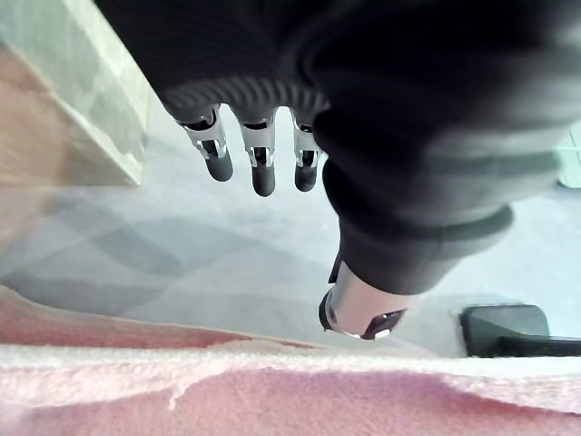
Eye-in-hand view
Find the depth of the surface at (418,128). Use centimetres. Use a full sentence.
Measured from the camera, the surface at (418,128) is 4.9 cm away.
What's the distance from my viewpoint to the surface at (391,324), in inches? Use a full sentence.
Along the camera's viewing axis, the surface at (391,324) is 4.0 in out.
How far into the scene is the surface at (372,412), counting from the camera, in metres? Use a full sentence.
Looking through the camera, the surface at (372,412) is about 0.136 m away.
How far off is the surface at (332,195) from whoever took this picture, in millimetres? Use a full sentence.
Relative to the camera, the surface at (332,195) sits at a depth of 73 mm.
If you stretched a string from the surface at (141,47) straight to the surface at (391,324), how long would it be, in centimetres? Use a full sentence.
A string stretched from the surface at (141,47) to the surface at (391,324) would measure 11.2 cm.
